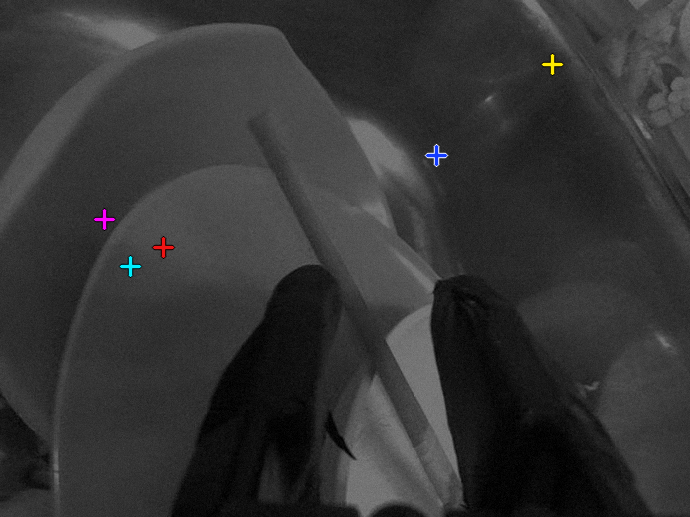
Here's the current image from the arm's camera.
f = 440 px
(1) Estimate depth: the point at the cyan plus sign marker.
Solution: 0.147 m.
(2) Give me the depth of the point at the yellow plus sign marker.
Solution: 0.268 m.
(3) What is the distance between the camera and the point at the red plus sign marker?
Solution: 0.157 m.
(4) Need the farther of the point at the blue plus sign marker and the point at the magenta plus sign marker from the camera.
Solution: The point at the blue plus sign marker.
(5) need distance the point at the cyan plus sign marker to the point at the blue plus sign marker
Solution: 0.240 m.
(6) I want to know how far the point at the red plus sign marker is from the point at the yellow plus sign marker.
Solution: 0.254 m.
